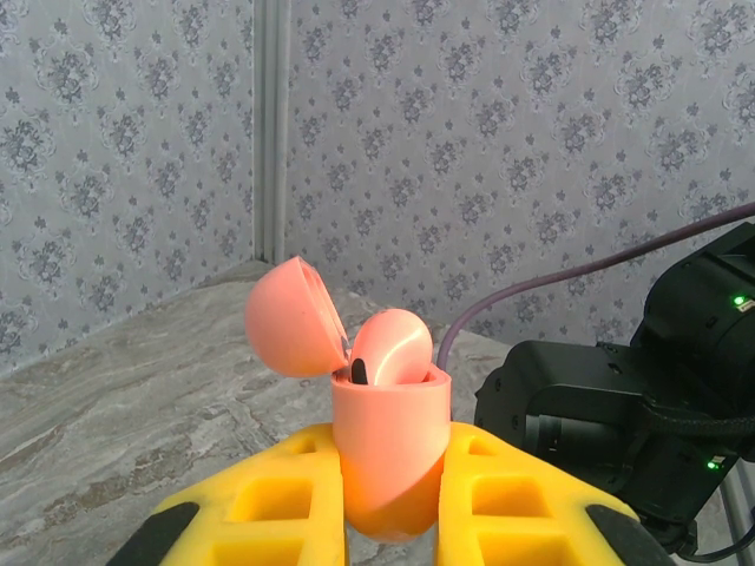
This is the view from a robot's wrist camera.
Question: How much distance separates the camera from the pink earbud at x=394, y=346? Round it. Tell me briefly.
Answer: I'd estimate 8 centimetres.

